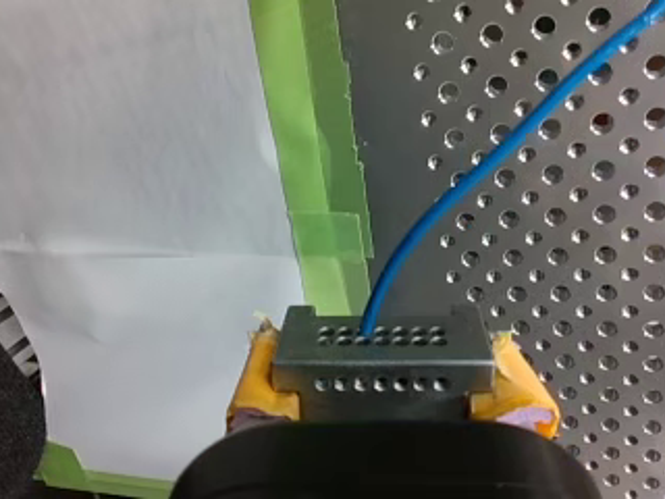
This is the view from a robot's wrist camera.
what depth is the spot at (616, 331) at 0.292 m
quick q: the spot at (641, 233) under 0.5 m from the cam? yes
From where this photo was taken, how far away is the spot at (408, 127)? 0.280 m
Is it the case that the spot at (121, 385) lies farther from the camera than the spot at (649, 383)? yes
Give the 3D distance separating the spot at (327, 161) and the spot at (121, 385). 0.261 m
